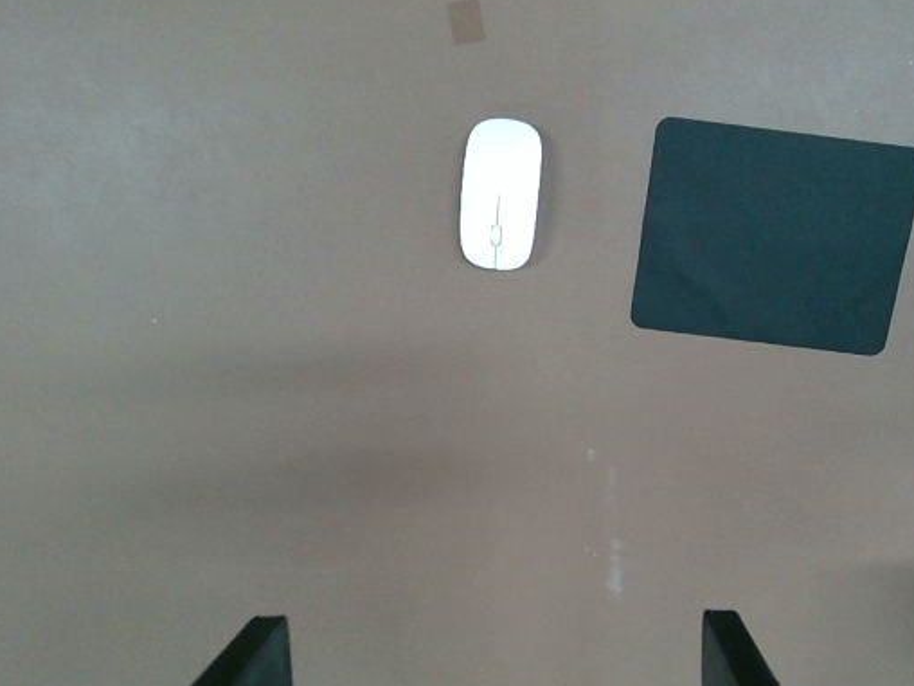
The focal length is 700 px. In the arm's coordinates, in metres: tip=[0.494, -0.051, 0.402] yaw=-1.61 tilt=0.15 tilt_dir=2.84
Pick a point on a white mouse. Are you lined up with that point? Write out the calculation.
White mouse: pixel (504, 148)
Spot straight below the gripper: (550, 321)
Offset right in the image ~ -0.030 m
Offset up in the image ~ 0.135 m
Image right, in the arm's axes = (cos(yaw), sin(yaw)) = (cos(-1.61), sin(-1.61)) = (-0.039, -0.999)
Image up, in the arm's axes = (-sin(yaw), cos(yaw)) = (0.999, -0.039)
Move = offset right * image right + offset up * image up = -0.030 * (-0.039, -0.999) + 0.135 * (0.999, -0.039) = (0.136, 0.025) m
Target = tip + move = (0.494, -0.051) + (0.136, 0.025) = (0.630, -0.026) m
Length of the move = sqrt(0.136**2 + 0.025**2) = 0.138 m
Lined up (within 0.02 m)? 0.138 >= 0.02, so no
